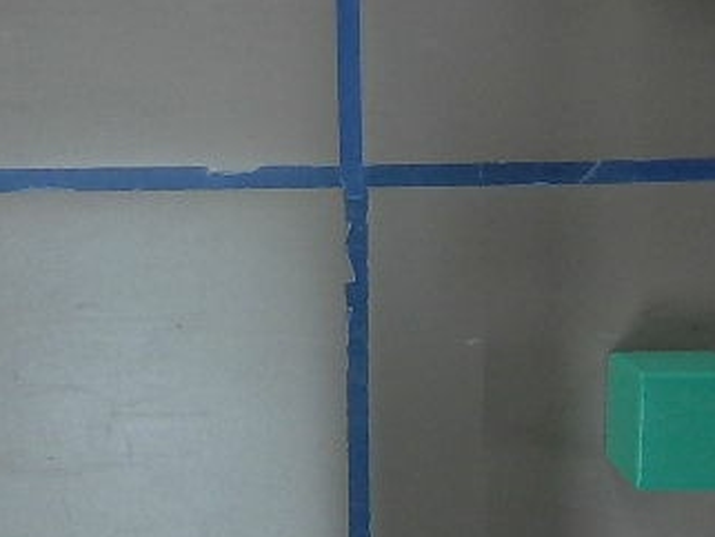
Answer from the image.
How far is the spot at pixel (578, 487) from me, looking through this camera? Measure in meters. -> 0.466 meters
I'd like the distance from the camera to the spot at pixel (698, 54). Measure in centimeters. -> 44.6 centimeters
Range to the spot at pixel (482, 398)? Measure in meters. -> 0.461 meters
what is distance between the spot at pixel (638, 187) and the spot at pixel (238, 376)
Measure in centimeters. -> 19.5 centimeters
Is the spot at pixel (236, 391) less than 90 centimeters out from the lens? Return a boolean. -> true
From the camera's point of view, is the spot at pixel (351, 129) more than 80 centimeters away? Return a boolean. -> false
